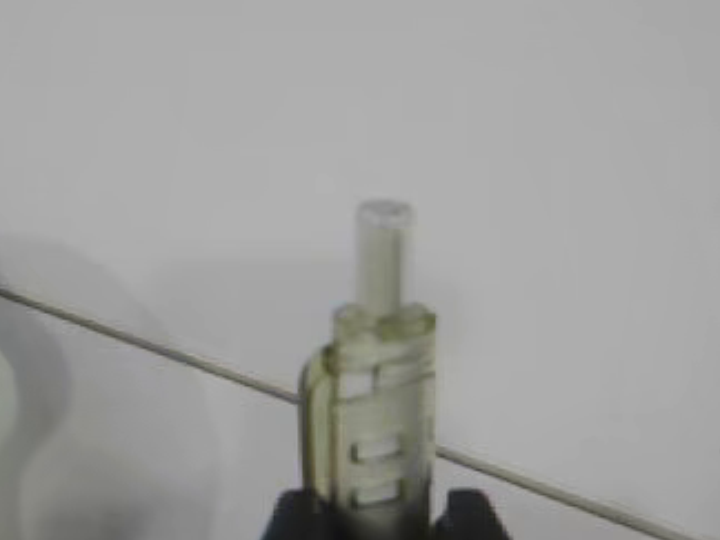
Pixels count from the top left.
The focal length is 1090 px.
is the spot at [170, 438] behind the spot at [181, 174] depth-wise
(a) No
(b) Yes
a
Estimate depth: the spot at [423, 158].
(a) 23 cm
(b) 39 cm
b
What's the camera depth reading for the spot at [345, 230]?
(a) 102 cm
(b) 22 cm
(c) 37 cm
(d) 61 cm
c
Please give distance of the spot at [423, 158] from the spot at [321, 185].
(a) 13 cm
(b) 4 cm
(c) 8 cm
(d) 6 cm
b
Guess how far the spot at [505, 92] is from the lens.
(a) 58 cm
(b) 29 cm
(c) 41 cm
c
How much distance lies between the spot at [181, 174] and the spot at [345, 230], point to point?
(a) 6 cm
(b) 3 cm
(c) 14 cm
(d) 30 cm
a
